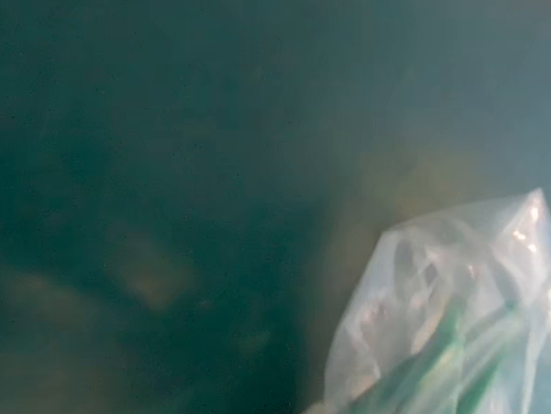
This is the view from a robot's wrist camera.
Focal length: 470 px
Input: What depth does the camera see the spot at pixel <147, 123> at? [centimeters] Format: JSON
Output: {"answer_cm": 8.5}
Input: In this photo, does the spot at pixel <301, 219> lie less than 5 cm from the point the shot was taken from? Format: JSON
Output: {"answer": false}
Input: What's the z-distance of the spot at pixel <253, 291> from the camera? [centimeters] Format: JSON
Output: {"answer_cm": 11.4}
